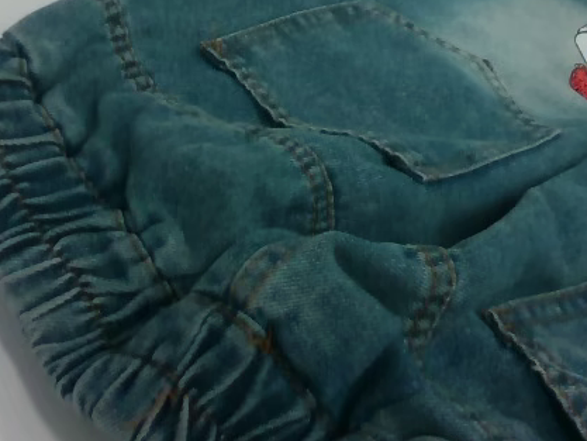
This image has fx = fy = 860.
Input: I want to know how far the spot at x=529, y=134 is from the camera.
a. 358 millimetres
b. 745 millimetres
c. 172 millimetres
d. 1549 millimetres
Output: a
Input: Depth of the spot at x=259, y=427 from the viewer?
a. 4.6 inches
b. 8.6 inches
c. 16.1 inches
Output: b
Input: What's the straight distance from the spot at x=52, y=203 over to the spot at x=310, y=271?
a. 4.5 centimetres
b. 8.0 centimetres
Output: b
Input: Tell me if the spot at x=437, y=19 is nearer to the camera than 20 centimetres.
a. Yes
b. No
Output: b
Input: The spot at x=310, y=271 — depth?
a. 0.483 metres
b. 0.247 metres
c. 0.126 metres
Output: b
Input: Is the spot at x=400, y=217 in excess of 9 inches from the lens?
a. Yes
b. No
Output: a
